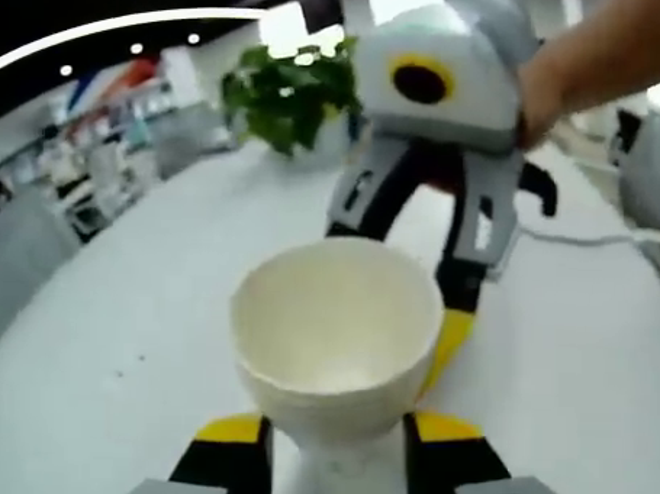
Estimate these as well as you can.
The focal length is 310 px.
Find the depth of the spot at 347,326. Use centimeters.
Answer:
13.0 centimeters
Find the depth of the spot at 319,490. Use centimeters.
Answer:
15.2 centimeters
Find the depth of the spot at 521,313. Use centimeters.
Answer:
23.8 centimeters
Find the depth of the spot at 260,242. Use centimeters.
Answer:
43.6 centimeters
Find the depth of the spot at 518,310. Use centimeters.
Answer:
24.1 centimeters
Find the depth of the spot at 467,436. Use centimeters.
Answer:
7.6 centimeters
